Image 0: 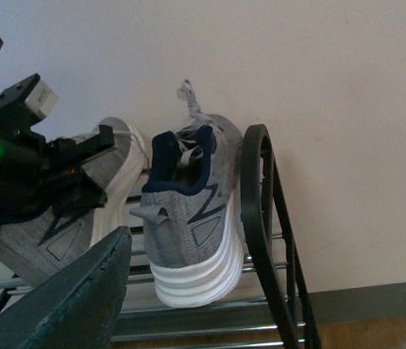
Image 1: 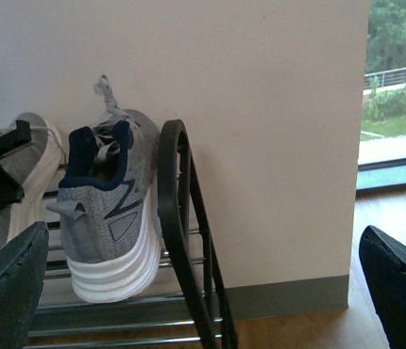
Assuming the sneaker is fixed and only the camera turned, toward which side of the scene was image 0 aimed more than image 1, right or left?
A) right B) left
B
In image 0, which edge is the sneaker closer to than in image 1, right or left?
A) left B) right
B
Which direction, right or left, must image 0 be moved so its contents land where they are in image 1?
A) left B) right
A
